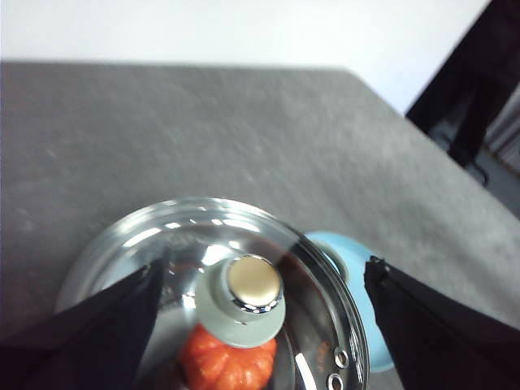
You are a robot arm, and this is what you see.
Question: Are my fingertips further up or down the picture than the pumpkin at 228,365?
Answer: up

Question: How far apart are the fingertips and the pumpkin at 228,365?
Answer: 18.4 centimeters

